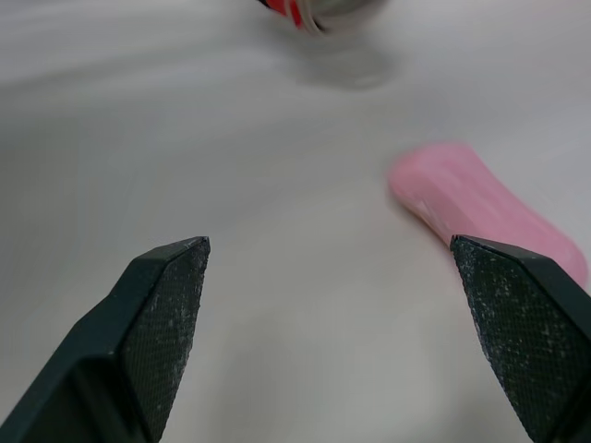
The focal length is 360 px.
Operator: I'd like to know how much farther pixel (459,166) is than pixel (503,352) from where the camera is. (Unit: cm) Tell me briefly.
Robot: 9.2 cm more distance.
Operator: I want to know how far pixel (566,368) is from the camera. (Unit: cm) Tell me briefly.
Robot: 6.1 cm or so.
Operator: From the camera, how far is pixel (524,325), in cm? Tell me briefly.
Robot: Roughly 7.1 cm.
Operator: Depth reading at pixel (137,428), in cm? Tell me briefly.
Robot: About 6.3 cm from the camera.
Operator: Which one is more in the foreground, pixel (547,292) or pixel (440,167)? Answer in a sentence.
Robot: Pixel (547,292) is the nearer one.
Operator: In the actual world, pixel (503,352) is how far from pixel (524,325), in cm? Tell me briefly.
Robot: ~1.0 cm
